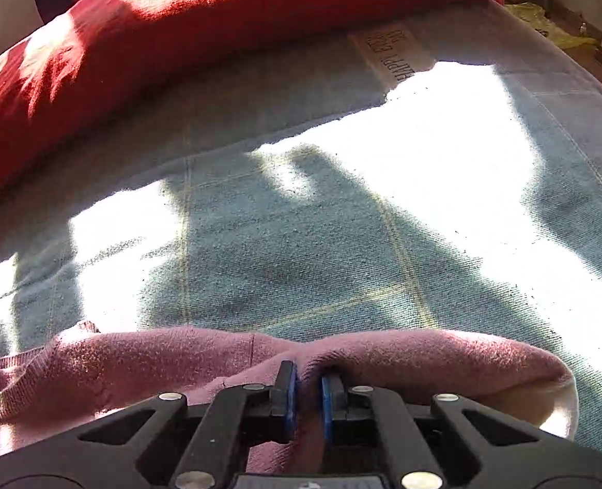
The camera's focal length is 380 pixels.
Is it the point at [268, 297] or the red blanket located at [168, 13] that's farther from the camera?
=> The red blanket located at [168, 13].
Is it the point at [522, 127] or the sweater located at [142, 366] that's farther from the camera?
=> The point at [522, 127].
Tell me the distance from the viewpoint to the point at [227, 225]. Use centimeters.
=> 30.2 cm.
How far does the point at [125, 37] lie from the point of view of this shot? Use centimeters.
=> 39.1 cm.
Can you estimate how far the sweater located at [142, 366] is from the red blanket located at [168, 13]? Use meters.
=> 0.397 m.
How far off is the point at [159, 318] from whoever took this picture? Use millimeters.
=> 269 mm.
